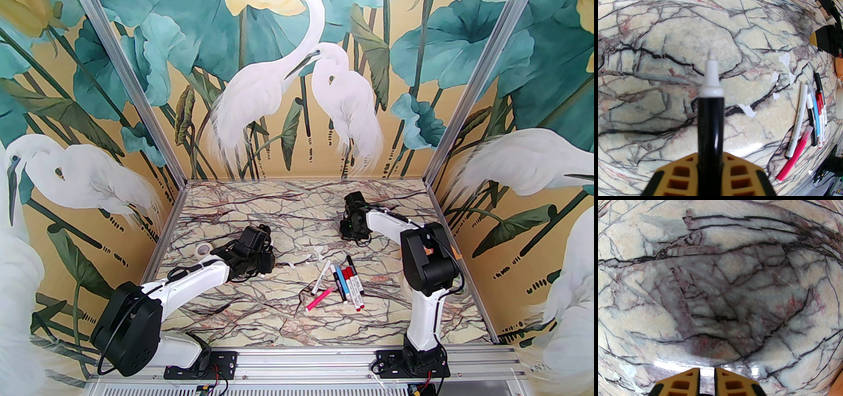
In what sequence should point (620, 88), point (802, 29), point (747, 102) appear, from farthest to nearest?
1. point (802, 29)
2. point (747, 102)
3. point (620, 88)

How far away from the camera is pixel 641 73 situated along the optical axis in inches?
5.57

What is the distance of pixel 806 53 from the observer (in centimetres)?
21.4

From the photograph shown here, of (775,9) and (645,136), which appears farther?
(775,9)

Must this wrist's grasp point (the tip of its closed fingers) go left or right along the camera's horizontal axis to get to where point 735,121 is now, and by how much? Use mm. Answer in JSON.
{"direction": "right", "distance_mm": 40}

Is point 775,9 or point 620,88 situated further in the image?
point 775,9

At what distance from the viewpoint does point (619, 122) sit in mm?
131

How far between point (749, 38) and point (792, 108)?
0.142m

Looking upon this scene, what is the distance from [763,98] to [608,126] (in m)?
0.225

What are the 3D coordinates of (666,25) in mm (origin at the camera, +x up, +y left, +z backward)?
(96, 60, -151)

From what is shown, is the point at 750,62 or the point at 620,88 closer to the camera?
the point at 620,88

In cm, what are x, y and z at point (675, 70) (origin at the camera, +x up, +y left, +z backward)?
(2.8, 4.2, -15.1)

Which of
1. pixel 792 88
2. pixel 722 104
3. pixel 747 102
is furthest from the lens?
pixel 792 88

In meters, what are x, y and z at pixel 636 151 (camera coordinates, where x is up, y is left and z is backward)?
(-0.076, 0.097, -0.133)

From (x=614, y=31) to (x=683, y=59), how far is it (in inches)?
4.91

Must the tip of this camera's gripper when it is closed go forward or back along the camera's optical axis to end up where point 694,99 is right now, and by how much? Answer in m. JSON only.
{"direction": "forward", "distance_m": 0.063}

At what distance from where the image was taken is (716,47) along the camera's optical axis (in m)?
0.164

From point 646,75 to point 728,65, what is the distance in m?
0.107

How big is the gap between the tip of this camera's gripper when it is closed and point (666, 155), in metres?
0.078

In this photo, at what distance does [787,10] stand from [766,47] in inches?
6.89

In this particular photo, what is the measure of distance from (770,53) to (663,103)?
0.178 m

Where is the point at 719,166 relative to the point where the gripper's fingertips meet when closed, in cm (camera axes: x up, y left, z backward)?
(0.8, -1.0, 3.3)

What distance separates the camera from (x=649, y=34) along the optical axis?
14.5 centimetres

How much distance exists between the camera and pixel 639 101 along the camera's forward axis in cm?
13.9

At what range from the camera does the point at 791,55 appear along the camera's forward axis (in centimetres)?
19.8

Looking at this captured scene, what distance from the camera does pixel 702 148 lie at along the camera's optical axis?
0.192 feet

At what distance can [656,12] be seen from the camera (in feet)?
0.486
